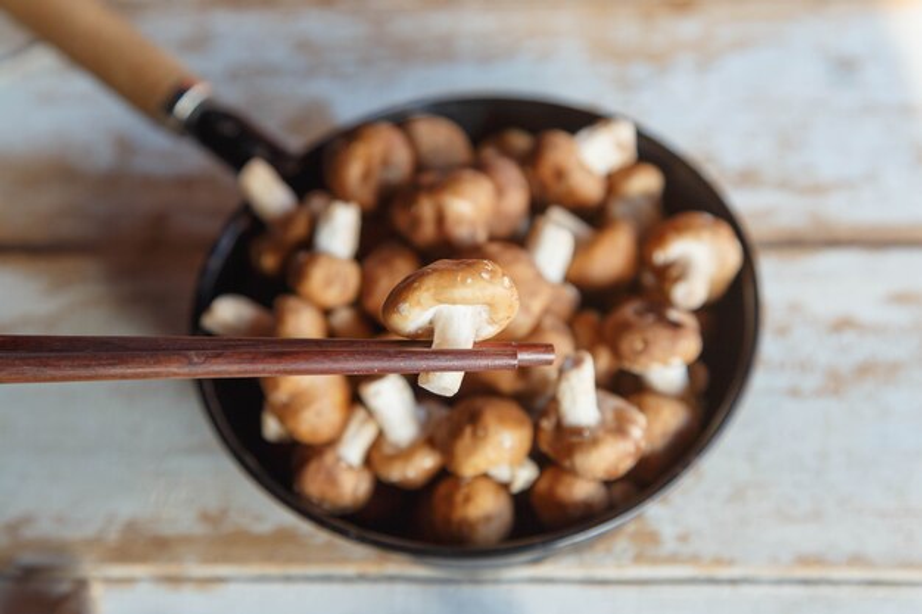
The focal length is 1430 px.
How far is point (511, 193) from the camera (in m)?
0.551
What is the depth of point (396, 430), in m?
0.516
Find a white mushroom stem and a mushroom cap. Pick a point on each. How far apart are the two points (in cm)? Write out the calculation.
White mushroom stem: at (452, 337), depth ~ 42.4 cm
Mushroom cap: at (451, 290), depth ~ 42.6 cm
Difference across the image ~ 1.4 cm
Depth difference = 42.6 - 42.4 = 0.2 cm
Distance = sqrt(difference across the image**2 + depth difference**2) = sqrt(1.4**2 + 0.2**2) = 1.4 cm
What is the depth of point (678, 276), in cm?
53.5
